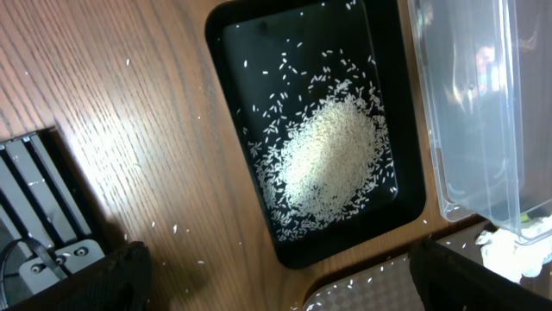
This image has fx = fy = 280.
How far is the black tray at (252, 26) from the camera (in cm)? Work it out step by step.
Actual size ≈ 18.9 cm
Opposite edges: (241, 142), (409, 87)
Size in pixels = √((409 - 241)² + (142 - 87)²) = 177 px
Distance = focal length · actual size / size in pixels = 280 · 18.9 / 177 = 29.9 cm
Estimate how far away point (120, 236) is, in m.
0.294
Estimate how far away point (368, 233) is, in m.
0.344
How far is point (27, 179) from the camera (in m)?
0.246
